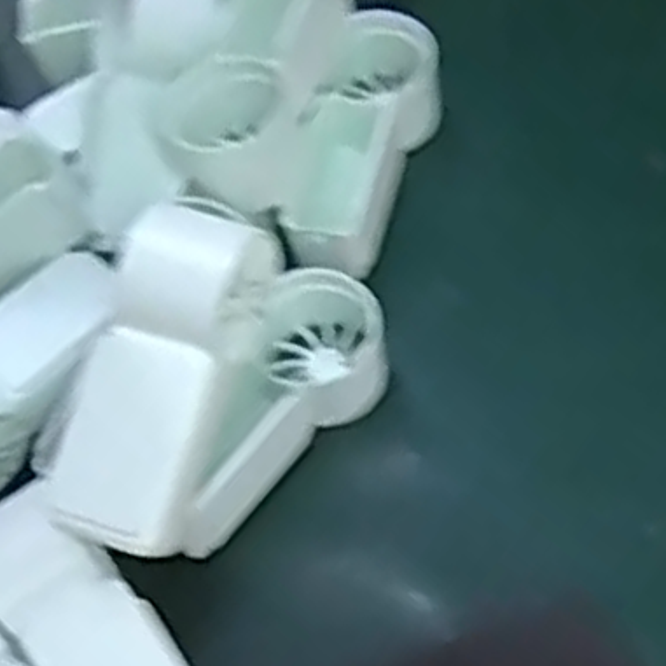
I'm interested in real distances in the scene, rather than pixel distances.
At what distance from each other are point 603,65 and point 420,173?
0.084 meters

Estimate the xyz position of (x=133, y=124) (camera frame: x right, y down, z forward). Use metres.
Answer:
(-0.063, -0.066, 0.396)

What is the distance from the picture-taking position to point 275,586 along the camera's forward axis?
35.7cm

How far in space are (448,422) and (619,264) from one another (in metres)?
0.082

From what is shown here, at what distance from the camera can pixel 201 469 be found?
33.8 centimetres

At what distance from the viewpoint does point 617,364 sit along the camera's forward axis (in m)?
0.383

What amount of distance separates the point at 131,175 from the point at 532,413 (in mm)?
150

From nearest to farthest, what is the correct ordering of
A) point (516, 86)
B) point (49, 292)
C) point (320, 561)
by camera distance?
point (320, 561)
point (49, 292)
point (516, 86)

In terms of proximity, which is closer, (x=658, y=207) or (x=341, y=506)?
(x=341, y=506)

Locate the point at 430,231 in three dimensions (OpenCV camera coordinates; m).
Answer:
(0.034, -0.035, 0.421)

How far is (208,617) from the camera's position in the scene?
352mm

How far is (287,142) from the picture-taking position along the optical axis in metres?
0.404

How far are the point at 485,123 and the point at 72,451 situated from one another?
0.666 feet

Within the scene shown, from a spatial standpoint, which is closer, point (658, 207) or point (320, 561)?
point (320, 561)

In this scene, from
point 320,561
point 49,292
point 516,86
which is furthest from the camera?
point 516,86

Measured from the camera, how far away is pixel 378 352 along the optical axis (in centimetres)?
38.1

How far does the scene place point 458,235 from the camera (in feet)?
1.379

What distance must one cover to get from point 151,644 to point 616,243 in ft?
0.668

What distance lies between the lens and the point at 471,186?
430mm

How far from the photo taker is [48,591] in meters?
0.336

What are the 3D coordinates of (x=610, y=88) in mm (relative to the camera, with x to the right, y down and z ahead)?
(103, -90, 447)

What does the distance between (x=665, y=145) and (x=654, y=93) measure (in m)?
0.025
